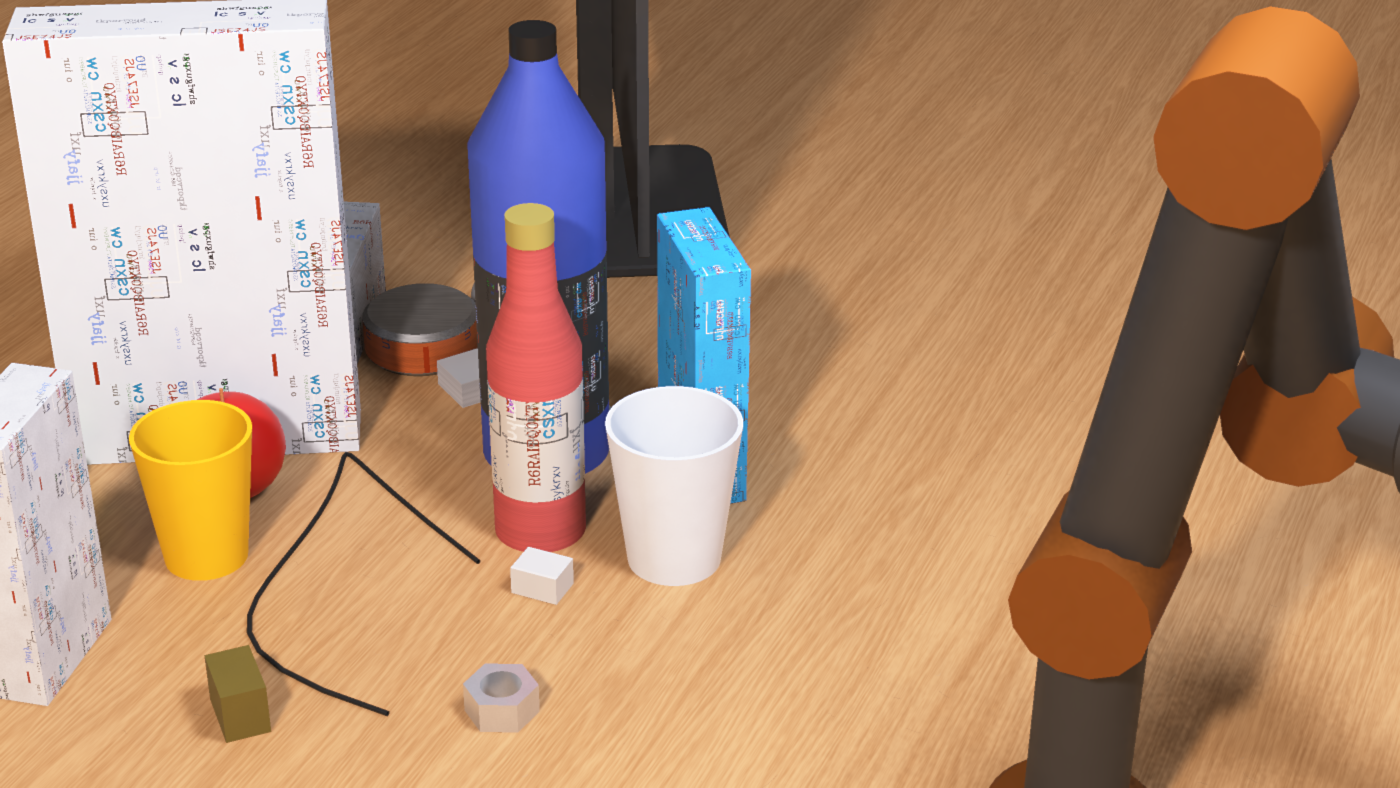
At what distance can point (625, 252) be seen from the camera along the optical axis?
1839mm

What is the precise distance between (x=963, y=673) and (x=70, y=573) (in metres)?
0.537

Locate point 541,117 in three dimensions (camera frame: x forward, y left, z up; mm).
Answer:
(1454, 99, 173)

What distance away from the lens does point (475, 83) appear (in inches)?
84.19

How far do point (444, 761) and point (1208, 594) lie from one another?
19.56 inches

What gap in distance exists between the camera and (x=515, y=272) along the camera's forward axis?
4.655ft

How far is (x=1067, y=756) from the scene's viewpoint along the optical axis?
1.201m

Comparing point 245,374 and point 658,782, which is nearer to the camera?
point 658,782

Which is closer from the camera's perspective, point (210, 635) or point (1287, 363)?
point (1287, 363)

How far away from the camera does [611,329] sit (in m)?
1.755

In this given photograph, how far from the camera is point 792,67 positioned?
85.59 inches

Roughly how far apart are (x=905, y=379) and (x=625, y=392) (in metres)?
0.205

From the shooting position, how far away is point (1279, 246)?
1.043 metres

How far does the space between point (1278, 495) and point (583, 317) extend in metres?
0.484

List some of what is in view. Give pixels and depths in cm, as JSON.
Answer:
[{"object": "block", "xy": [237, 693], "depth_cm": 133.1}, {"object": "box", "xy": [189, 211], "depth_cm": 150.0}]

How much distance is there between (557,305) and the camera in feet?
4.712

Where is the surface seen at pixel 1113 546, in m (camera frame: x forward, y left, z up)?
(1.126, -0.200, -0.074)

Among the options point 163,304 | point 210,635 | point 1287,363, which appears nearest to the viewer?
point 1287,363
